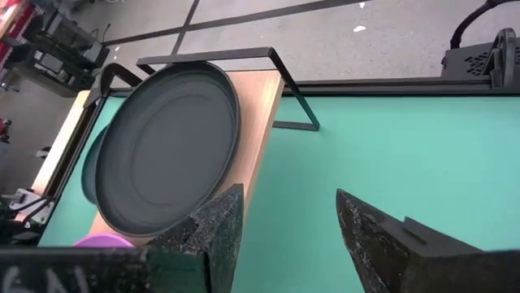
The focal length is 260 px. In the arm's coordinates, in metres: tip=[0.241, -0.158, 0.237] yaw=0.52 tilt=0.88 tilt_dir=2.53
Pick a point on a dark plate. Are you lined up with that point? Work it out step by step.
Dark plate: pixel (168, 146)
Where the gripper would land, going straight down: (364, 236)
Gap right in the picture ≈ -0.177 m
Gap up in the picture ≈ 0.093 m
Picture right, in the arm's axes = (cos(yaw), sin(yaw)) = (cos(0.52), sin(0.52)) = (0.868, 0.497)
Picture up, in the arm's axes = (-sin(yaw), cos(yaw)) = (-0.497, 0.868)
Move = gap right · picture right + gap up · picture up = -0.177 · (0.868, 0.497) + 0.093 · (-0.497, 0.868) = (-0.200, -0.007) m
New position = tip + move = (0.241, -0.158) + (-0.200, -0.007) = (0.041, -0.165) m
Distance to move = √((-0.200)² + (-0.007)²) = 0.200 m
Lined up (within 0.02 m)? 0.200 ≥ 0.02, so no
